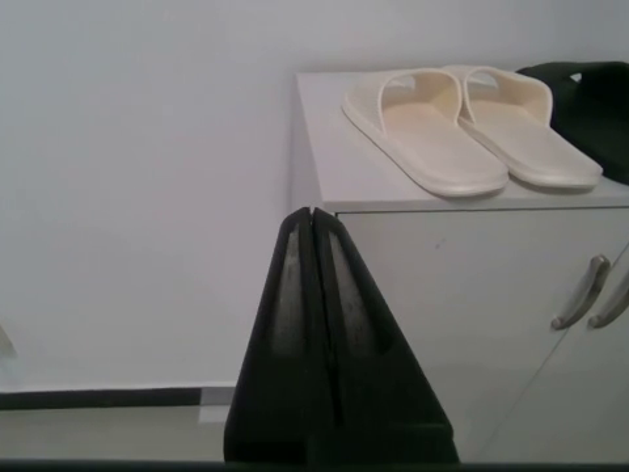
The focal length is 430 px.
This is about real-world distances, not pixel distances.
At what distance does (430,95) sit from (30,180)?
0.457 meters

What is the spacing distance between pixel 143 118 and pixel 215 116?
0.263 ft

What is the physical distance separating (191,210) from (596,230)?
0.423 m

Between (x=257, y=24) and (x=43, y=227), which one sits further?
(x=43, y=227)

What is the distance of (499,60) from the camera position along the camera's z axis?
49.0 centimetres

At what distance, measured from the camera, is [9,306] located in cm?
60.5

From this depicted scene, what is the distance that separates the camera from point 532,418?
0.489 m

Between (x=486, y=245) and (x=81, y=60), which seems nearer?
(x=486, y=245)

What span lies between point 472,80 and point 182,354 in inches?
23.89

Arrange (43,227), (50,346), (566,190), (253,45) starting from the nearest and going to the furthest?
1. (566,190)
2. (253,45)
3. (43,227)
4. (50,346)

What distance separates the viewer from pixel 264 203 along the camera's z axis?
21.62 inches

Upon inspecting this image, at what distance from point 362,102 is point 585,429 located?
460 millimetres

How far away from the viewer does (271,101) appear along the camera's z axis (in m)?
0.475

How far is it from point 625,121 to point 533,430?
349 millimetres

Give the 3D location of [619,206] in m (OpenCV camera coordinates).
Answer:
(0.205, -0.020, 0.307)

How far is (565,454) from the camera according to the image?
0.554 metres

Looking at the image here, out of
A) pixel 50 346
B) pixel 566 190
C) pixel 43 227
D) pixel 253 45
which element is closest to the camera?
pixel 566 190

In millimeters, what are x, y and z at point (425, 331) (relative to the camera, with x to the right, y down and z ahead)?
(89, 78, 358)

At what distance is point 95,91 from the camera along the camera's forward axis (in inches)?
17.38

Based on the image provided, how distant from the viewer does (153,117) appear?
0.466 meters

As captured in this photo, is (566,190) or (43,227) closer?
(566,190)

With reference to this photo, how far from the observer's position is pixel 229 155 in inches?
19.86

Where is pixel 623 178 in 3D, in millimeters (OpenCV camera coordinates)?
(209, -39, 309)
